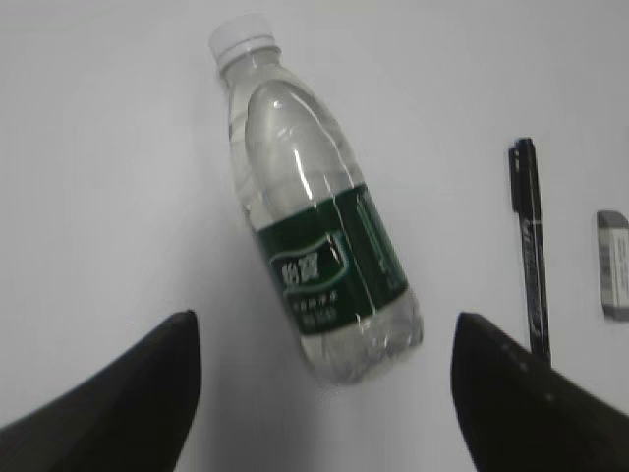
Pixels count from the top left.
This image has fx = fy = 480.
Prompt: do i go right to grab the eraser near (611, 278)?
[A] Yes
[B] No
Response: [A]

Prompt: How far is the fingertip position from the pen near (530, 251)?
[A] 1560 millimeters
[B] 795 millimeters
[C] 206 millimeters
[D] 405 millimeters
Response: [C]

Prompt: Is my end effector aligned on the bottle near (314, 247) inside 28 millimeters?
[A] Yes
[B] No
Response: [A]

